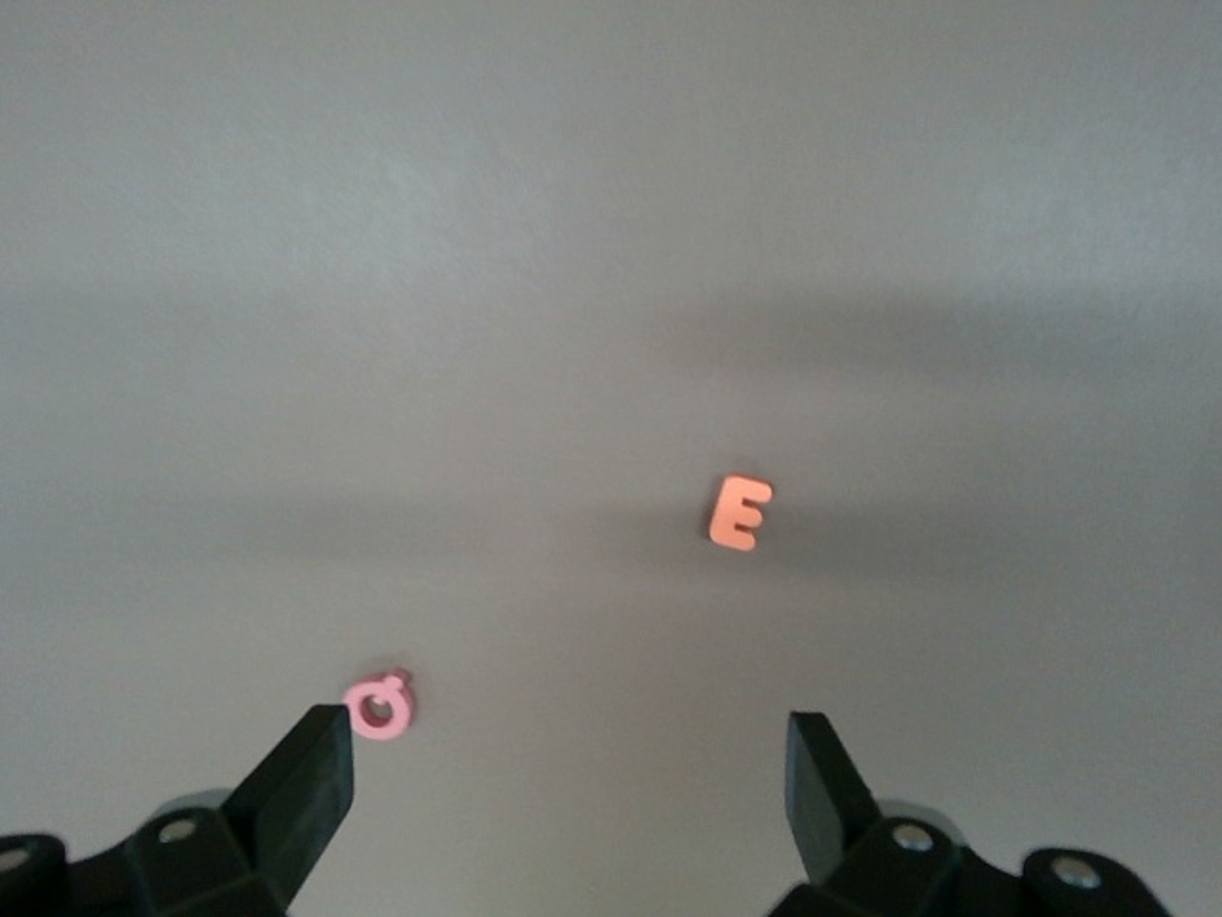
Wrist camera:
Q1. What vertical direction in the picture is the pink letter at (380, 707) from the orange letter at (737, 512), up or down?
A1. Down

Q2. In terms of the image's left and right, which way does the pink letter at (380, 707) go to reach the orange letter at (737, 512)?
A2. Right

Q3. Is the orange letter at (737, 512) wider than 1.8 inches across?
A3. No

